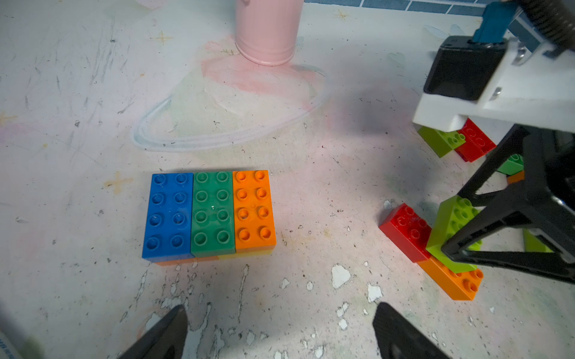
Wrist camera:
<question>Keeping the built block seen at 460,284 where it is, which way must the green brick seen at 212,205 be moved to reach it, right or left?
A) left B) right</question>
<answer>B</answer>
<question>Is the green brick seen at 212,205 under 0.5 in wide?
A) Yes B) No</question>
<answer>B</answer>
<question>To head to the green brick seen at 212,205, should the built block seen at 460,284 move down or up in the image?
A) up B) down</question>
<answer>A</answer>
